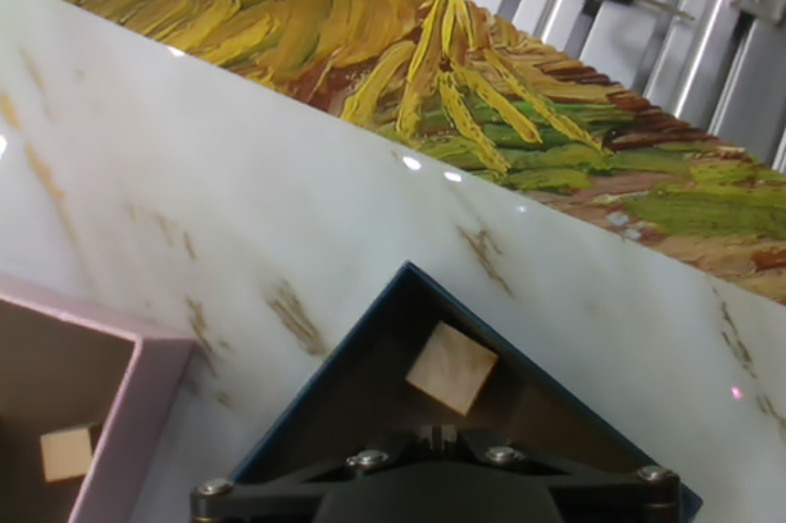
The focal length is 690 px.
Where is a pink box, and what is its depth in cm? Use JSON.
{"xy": [66, 363], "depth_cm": 31.4}
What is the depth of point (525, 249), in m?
0.344
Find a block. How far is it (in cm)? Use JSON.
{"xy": [455, 362], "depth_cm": 30.1}
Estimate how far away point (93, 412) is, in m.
0.312
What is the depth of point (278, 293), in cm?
33.0
